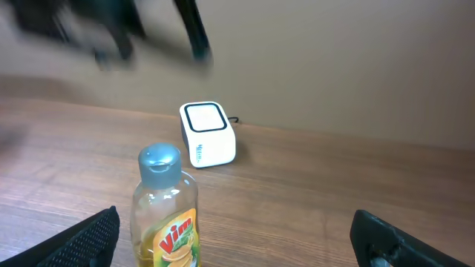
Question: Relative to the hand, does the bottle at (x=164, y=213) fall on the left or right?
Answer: left

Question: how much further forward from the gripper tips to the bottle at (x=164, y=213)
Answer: 7.2 cm

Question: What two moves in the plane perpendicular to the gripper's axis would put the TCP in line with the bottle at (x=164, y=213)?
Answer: left 5.6 cm, down 6.4 cm

